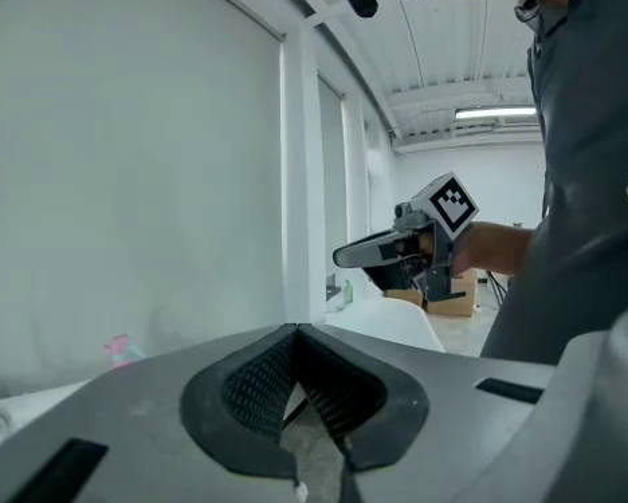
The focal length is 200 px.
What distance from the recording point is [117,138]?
412 millimetres

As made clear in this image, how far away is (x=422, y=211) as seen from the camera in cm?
24.7

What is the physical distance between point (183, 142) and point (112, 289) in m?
0.592

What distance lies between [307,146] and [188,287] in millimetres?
938

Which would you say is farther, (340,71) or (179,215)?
(340,71)

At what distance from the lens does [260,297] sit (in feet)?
3.514

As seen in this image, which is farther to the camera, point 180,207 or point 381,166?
point 381,166

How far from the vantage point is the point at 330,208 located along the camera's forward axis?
1668mm

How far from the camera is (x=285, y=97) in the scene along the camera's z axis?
102.8 centimetres

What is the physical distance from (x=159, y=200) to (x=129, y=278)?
0.291 metres

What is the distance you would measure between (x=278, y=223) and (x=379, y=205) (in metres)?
1.811

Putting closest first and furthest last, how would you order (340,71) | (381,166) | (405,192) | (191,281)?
(191,281) < (340,71) < (381,166) < (405,192)

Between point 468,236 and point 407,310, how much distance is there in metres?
1.382

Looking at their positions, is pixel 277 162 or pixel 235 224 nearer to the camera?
pixel 235 224

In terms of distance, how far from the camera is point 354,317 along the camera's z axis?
54.58 inches

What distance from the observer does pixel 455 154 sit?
9.805ft

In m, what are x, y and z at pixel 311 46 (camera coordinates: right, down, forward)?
(0.027, -1.437, 1.012)

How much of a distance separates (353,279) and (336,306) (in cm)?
39.4

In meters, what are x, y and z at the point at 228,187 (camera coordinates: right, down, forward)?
(-0.383, -0.288, 0.830)

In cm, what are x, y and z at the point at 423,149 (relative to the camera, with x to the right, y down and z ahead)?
(201.9, -178.0, 319.2)

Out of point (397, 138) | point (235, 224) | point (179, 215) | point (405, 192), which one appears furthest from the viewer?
point (405, 192)

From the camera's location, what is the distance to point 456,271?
0.847 feet

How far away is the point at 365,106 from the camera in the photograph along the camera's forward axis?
2060 millimetres
